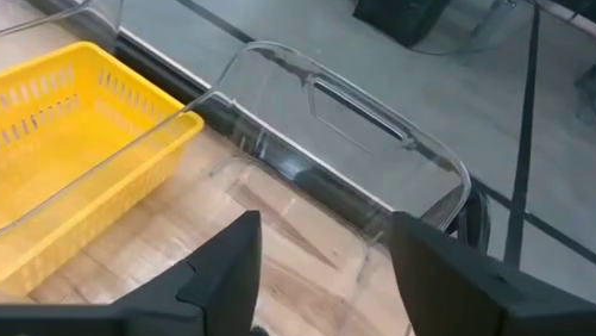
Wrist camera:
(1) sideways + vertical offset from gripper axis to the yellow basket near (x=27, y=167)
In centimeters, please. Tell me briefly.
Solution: Shift 18.5 cm left and 4.0 cm down.
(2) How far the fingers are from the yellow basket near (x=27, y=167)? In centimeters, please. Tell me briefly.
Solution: The gap is 23.6 cm.
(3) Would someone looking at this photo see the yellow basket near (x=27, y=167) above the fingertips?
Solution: Yes.
